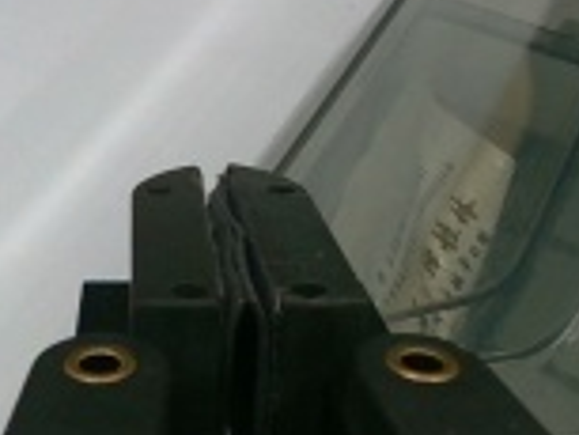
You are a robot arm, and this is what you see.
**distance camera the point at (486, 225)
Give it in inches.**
~11.5 in.

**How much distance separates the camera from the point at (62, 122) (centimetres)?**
~30.9 cm.

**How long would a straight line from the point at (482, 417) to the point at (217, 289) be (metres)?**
~0.030 m.

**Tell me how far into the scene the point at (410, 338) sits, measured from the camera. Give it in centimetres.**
~8.4 cm.

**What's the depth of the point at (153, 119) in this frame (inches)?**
~12.4 in.

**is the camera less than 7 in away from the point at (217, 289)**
Yes.

